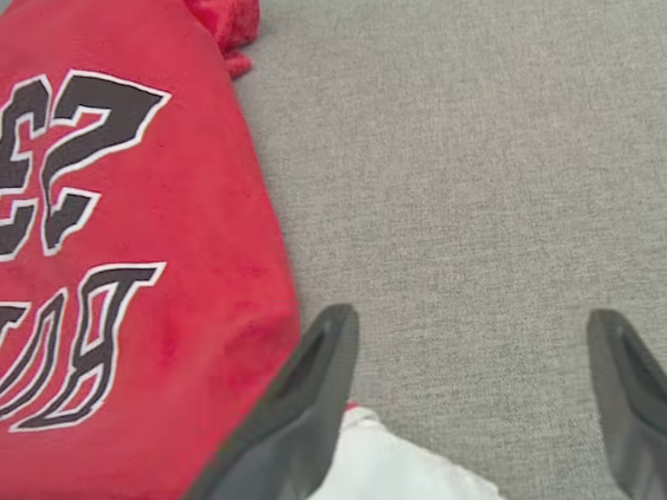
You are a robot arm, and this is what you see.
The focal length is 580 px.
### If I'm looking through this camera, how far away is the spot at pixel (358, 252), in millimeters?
225 mm

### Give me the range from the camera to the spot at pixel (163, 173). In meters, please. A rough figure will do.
0.24 m

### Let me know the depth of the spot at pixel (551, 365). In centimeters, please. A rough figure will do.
18 cm

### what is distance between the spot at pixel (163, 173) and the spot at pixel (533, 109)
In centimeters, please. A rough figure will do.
16 cm

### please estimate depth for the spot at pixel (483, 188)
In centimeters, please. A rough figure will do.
23 cm

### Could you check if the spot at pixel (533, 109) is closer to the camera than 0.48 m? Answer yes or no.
yes

